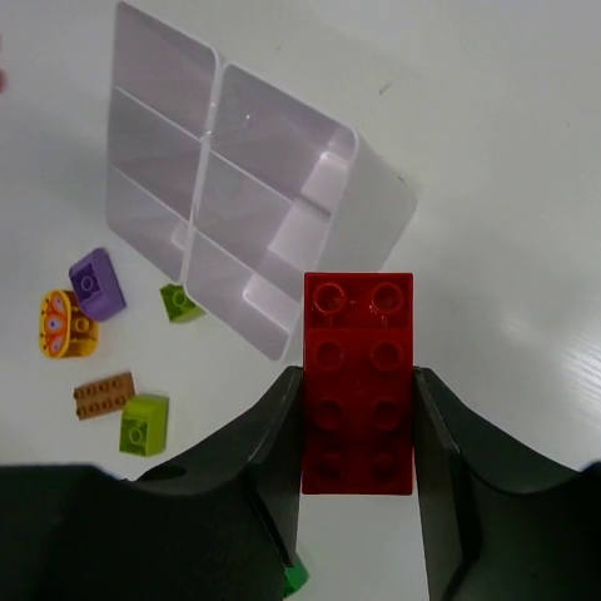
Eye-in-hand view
> If the green brick at (143, 422) and the red lego at (357, 313) traded places, would the red lego at (357, 313) then be on the right or left of the green brick at (143, 422) in the photo?
left
> Would a coin placed midway between the red lego at (357, 313) and the green brick at (143, 422) be on the right of the green brick at (143, 422) in the photo?
yes
> If the true camera distance of the green brick at (143, 422) were mistakenly recorded as the distance of the red lego at (357, 313), would the recorded value for the red lego at (357, 313) be too high or too low?
too high
